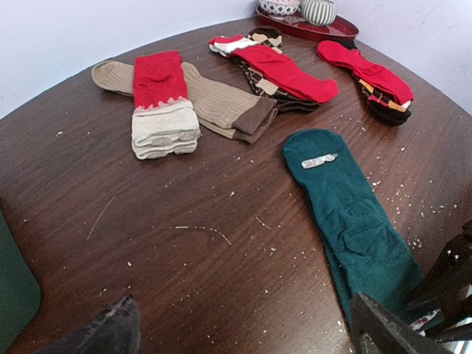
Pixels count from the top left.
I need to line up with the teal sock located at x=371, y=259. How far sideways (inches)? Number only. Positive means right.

4.7

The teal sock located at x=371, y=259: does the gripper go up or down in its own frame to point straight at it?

down

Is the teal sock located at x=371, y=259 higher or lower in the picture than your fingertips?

higher

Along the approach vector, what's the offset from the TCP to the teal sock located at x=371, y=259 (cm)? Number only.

9.5

